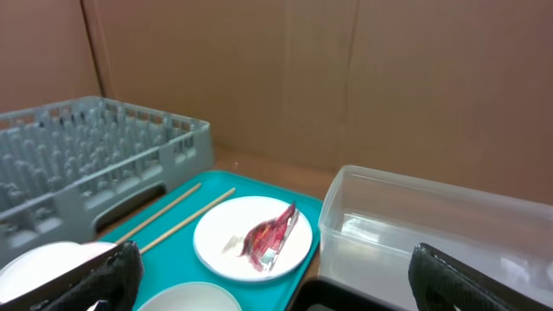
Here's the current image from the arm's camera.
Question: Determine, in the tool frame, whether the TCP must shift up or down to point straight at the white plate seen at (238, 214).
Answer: down

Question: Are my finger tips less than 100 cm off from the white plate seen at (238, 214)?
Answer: yes

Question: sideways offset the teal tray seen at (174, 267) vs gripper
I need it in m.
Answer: 0.147 m left

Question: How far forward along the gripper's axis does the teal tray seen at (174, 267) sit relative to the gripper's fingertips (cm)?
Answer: 23.0 cm

